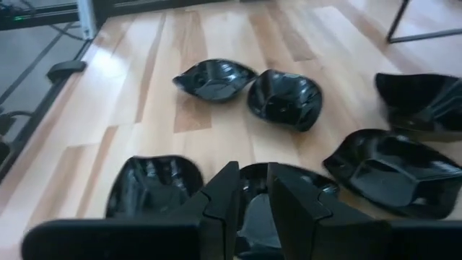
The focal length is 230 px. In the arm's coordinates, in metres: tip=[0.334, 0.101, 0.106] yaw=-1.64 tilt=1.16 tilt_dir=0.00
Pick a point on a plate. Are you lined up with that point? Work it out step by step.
Plate: pixel (258, 218)
Where the gripper would land if lowered straight down: (266, 243)
Offset right in the image ≈ -0.004 m
Offset up in the image ≈ 0.020 m
Image right, in the arm's axes = (cos(yaw), sin(yaw)) = (cos(-1.64), sin(-1.64)) = (-0.069, -0.998)
Image up, in the arm's axes = (-sin(yaw), cos(yaw)) = (0.998, -0.069)
Move = offset right * image right + offset up * image up = -0.004 * (-0.069, -0.998) + 0.020 * (0.998, -0.069) = (0.020, 0.003) m
New position = tip + move = (0.334, 0.101) + (0.020, 0.003) = (0.354, 0.104) m
Length of the move = sqrt(0.020^2 + 0.003^2) = 0.02022 m
Lined up (within 0.02 m)? 0.02022 >= 0.02, so no
